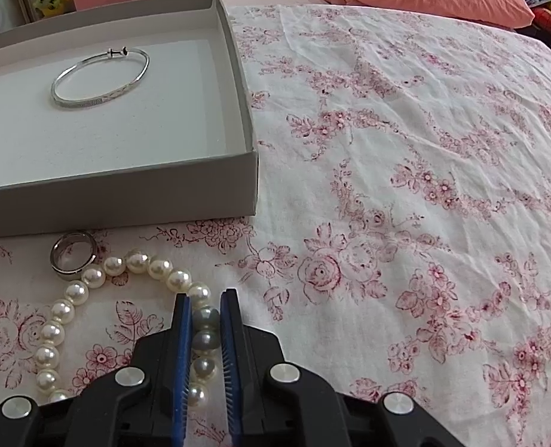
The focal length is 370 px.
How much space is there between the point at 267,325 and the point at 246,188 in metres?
0.052

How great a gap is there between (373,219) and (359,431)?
10.6 cm

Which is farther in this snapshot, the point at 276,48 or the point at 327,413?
the point at 276,48

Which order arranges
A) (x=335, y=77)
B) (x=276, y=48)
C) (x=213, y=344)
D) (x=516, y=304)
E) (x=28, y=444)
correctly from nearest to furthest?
1. (x=28, y=444)
2. (x=213, y=344)
3. (x=516, y=304)
4. (x=335, y=77)
5. (x=276, y=48)

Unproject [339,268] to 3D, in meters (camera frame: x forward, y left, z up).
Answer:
(0.144, -0.026, -0.018)

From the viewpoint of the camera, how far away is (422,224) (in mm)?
160

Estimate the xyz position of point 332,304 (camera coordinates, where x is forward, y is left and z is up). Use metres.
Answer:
(0.135, -0.022, -0.030)

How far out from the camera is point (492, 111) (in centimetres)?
22.8

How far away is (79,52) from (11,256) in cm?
19.7

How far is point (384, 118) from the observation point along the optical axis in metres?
0.208

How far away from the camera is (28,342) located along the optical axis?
11.3 cm

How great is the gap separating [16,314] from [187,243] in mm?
79

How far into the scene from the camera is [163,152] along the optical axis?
0.582 feet

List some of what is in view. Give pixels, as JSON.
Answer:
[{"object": "pearl necklace", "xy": [112, 296]}, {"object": "silver ring", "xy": [74, 252]}]

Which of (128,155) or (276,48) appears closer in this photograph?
(128,155)

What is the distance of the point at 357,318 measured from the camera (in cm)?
13.2

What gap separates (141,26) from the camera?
25.6 centimetres

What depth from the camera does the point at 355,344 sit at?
12.6 centimetres
